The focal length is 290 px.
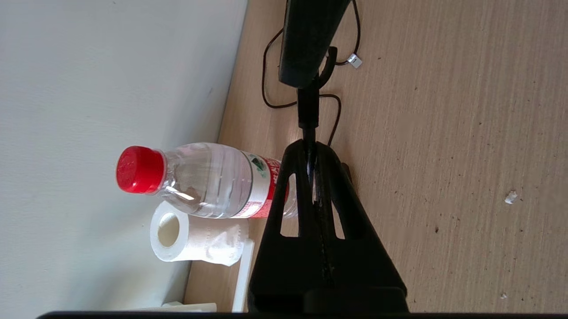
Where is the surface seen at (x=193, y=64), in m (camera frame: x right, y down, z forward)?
(-0.140, -0.151, 0.439)

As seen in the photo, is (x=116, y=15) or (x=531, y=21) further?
(x=116, y=15)

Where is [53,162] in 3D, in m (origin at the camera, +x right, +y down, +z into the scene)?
(-0.257, 0.000, 0.318)

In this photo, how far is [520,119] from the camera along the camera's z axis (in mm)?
255

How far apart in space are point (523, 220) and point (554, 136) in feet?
0.25

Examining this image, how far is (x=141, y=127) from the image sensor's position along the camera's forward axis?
0.39 m

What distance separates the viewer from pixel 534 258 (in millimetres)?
231

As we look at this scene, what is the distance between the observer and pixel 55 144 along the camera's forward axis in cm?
31.7

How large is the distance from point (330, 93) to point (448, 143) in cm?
15.6

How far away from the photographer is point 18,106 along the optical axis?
0.959ft

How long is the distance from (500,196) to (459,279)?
0.272ft

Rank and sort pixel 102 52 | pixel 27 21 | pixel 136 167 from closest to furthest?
pixel 136 167
pixel 27 21
pixel 102 52

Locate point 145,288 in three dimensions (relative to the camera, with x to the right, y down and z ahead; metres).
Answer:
(-0.201, 0.182, 0.412)

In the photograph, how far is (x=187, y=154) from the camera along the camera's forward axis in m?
0.24

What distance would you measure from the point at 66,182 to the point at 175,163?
19.7 cm

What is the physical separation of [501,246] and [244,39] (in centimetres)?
46.0

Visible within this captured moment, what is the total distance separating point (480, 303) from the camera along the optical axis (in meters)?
0.24

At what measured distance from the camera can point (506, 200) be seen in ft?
0.81

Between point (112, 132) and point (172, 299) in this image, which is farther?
point (172, 299)

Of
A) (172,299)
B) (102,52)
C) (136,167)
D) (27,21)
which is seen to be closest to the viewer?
(136,167)

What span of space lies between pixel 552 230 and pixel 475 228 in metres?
0.05

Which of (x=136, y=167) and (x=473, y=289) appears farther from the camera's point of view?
(x=473, y=289)

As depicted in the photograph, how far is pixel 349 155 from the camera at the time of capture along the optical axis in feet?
1.13
